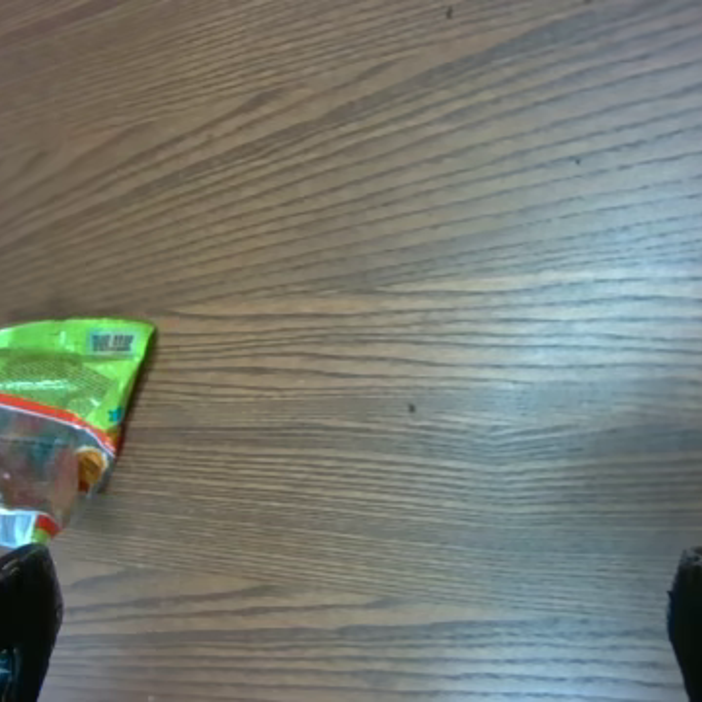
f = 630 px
Question: State the lateral offset of the green packet seen at (18,441) with respect to the gripper tips.
A. 204 mm left
B. 204 mm right
Answer: A

Question: Advance the TCP 200 mm along its approach direction: would it remain short of the green packet seen at (18,441)?
A. Yes
B. No
Answer: A

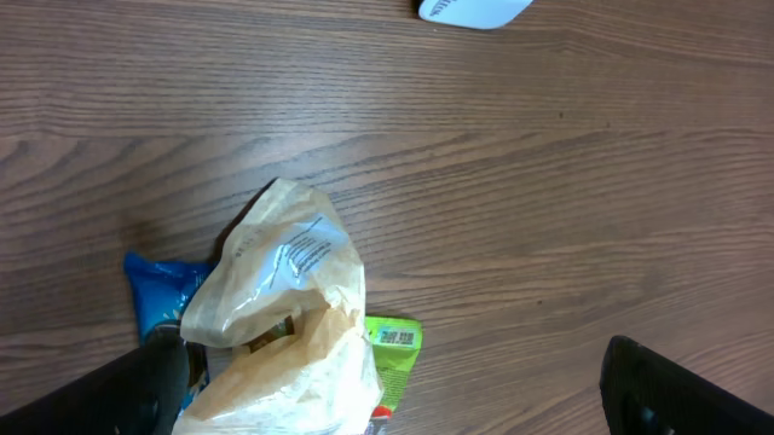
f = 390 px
Question: State the lateral offset of the green packet seen at (396,332) with respect to the gripper tips. A rough figure will do.
Answer: 7 mm right

Question: Advance the TCP 100 mm along its approach direction: would it remain short of the green packet seen at (396,332)?
A. Yes
B. No
Answer: A

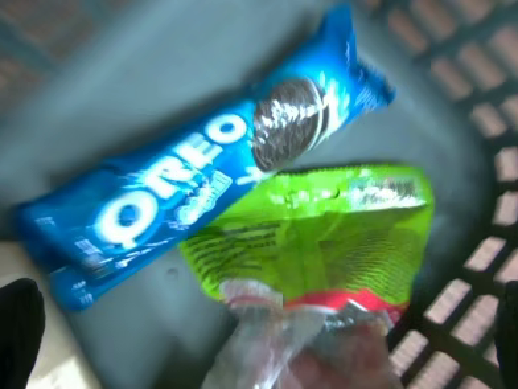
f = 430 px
Question: State the lateral offset of the green packet seen at (321,237) with respect to the gripper tips.
A. 31 mm left
B. 31 mm right
Answer: B

Question: Advance the TCP 64 mm along its approach direction: would it remain short of the green packet seen at (321,237)?
A. No
B. Yes
Answer: B

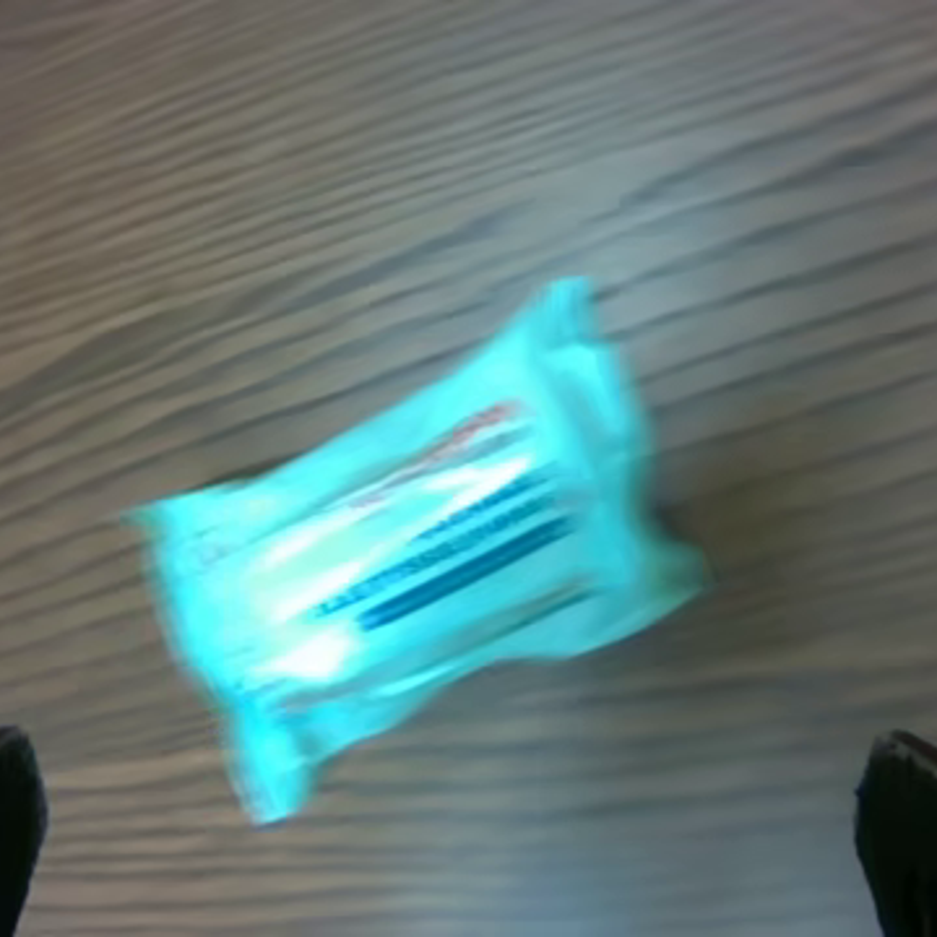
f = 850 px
Question: State the lateral offset of the teal wipes packet seen at (438,550) with respect to the gripper tips. A rough figure will do.
Answer: 2 mm left

Question: Advance the TCP 170 mm along its approach direction: would it remain short of the teal wipes packet seen at (438,550)?
A. No
B. Yes
Answer: A

